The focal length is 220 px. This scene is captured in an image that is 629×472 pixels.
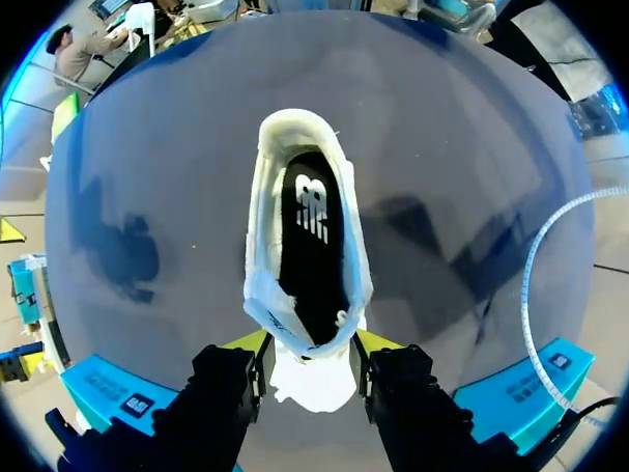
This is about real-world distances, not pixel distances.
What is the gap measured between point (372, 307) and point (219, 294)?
181 millimetres

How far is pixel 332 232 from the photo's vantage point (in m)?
0.189

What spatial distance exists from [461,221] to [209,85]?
0.386 metres

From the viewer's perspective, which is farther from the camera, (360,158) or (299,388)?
(360,158)

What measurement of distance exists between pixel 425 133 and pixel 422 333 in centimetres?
24.8

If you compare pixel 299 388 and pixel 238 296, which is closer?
pixel 299 388

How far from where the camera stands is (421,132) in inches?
8.89

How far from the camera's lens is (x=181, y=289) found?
9.52 inches

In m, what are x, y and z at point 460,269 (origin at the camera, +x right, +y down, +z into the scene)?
(0.182, 0.039, 0.227)

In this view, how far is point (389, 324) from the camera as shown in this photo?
23.2 centimetres

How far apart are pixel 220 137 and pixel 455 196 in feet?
0.978

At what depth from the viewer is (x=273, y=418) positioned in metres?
0.241

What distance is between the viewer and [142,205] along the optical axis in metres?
0.242

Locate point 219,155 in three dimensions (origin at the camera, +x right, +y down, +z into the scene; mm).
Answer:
(-115, -99, 236)

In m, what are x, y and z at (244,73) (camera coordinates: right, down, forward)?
(-0.097, -0.229, 0.233)

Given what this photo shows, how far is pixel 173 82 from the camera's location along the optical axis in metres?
0.237

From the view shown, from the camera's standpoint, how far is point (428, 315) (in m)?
0.229

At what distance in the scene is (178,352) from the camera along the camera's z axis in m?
0.245

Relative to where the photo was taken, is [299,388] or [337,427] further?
[337,427]

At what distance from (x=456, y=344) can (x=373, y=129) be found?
30.1 centimetres

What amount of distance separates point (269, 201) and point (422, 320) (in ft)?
0.718
